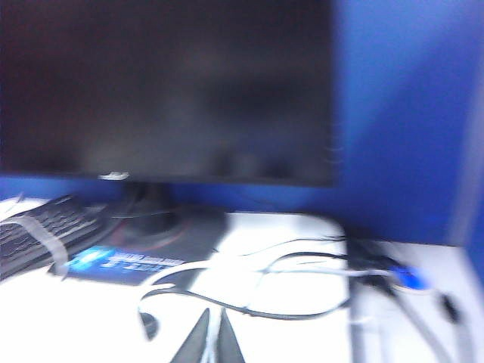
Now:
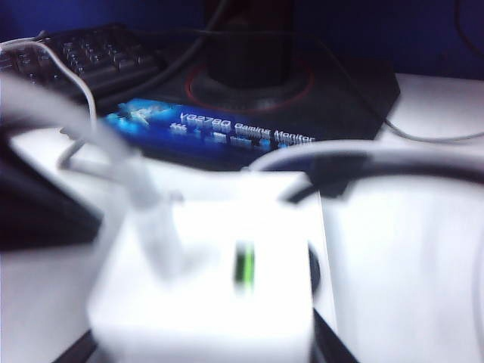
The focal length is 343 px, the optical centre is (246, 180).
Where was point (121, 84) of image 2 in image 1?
[80, 237]
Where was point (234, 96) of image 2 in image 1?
[143, 239]
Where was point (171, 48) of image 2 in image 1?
[110, 205]
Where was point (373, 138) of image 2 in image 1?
[209, 258]
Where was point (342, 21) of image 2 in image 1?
[204, 189]
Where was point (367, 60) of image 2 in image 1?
[220, 207]
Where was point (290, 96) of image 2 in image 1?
[174, 236]
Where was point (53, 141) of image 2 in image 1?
[41, 276]
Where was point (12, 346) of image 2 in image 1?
out of view
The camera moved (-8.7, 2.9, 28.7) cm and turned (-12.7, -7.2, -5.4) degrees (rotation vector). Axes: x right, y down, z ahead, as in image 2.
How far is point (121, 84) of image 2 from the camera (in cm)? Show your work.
In image 1: (80, 237)
Lens distortion: small
With the camera's turn undone = (80, 237) rotated by (12.7, 7.2, 5.4) degrees = (131, 147)
Parallax in y = 147 − 84 = 63 px
Pixels from centre = 147 − 180 = -33 px
Depth = (focal length × move down − pixels from centre × move ahead) / parallax = (343 × 2.9 − (-33) × 28.7) / 63 = (994.7 − (-947.1)) / 63 = 1941.8 / 63 = 30.8 cm
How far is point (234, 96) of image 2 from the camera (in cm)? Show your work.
In image 1: (143, 239)
Lens distortion: small
With the camera's turn undone = (143, 239) rotated by (12.7, 7.2, 5.4) degrees = (188, 154)
Parallax in y = 154 − 96 = 58 px
Pixels from centre = 154 − 180 = -26 px
Depth = (focal length × move down − pixels from centre × move ahead) / parallax = (343 × 2.9 − (-26) × 28.7) / 58 = (994.7 − (-746.2)) / 58 = 1740.9 / 58 = 30.0 cm
